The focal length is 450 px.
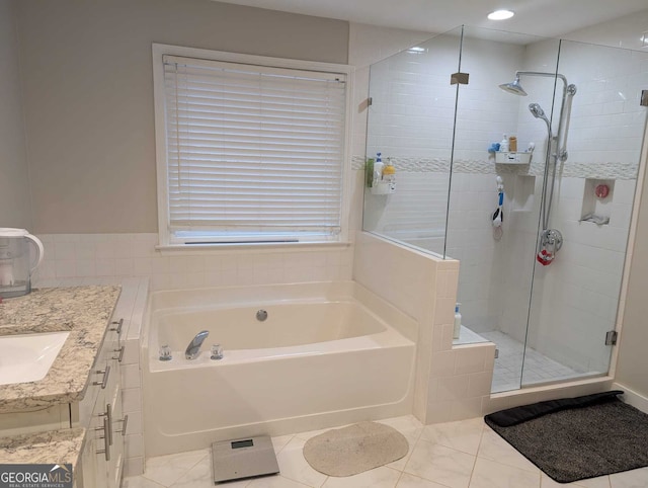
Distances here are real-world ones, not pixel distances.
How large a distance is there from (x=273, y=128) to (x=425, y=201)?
1190mm

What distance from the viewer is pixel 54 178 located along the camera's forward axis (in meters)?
2.84

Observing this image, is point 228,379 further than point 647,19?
No

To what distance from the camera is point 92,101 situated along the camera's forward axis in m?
2.83

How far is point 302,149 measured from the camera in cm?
333

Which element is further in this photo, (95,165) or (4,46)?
(95,165)

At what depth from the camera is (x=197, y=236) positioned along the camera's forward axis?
126 inches

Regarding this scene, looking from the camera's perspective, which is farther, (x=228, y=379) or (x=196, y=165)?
(x=196, y=165)

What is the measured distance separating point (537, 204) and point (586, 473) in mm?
1789

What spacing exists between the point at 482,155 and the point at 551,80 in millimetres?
654

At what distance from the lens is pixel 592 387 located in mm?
2980

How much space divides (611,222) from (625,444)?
137cm

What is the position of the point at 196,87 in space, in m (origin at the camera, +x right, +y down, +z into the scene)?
(-0.85, -1.04, 3.02)

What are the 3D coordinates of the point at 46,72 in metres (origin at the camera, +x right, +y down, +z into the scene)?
(-1.67, -1.03, 2.73)

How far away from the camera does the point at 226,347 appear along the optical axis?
3160 mm

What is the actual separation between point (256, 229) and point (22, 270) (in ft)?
5.44

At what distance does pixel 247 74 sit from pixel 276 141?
0.49 meters

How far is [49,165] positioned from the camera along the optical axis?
2820 millimetres

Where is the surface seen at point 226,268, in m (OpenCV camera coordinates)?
(-0.70, 0.18, 3.27)

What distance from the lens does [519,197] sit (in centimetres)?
338

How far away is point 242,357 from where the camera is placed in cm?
240
